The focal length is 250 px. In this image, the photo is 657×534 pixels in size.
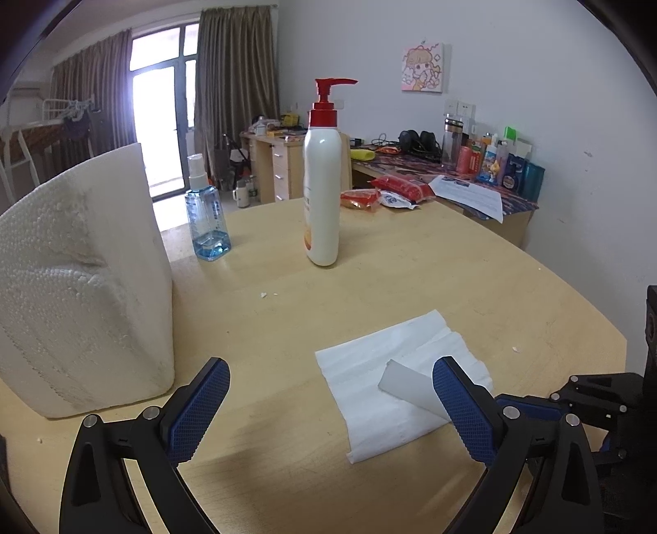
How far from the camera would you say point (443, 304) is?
0.23 meters

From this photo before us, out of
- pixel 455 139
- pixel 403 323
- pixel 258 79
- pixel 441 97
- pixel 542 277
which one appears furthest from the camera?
pixel 258 79

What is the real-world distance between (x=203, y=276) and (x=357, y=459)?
0.24 metres

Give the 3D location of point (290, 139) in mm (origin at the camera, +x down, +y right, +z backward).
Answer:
(-896, -245, -1354)

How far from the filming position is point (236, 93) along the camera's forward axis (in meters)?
2.38

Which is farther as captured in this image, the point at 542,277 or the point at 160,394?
the point at 542,277

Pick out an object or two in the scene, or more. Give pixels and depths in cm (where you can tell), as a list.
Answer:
- red-capped lotion bottle (322, 197): 23.0 cm
- rolled white foam strip (411, 388): 15.2 cm
- folded white foam sheet (370, 362): 17.5 cm
- round wooden table (452, 267): 28.6 cm
- big white styrofoam block (82, 288)
- small blue spray bottle (207, 222): 26.3 cm

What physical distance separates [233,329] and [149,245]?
0.10 m

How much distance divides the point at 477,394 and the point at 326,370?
113mm

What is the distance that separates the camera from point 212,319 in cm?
20.8

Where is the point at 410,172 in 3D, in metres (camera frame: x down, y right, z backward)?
(-0.347, 0.244, -0.695)

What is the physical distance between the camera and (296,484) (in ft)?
0.36

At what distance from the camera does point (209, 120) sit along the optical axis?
2.40 m

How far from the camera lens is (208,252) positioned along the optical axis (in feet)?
0.91

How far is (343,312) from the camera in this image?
0.22 m

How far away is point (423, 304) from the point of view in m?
0.23

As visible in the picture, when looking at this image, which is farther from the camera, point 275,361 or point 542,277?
point 542,277

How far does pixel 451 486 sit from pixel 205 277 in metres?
0.29
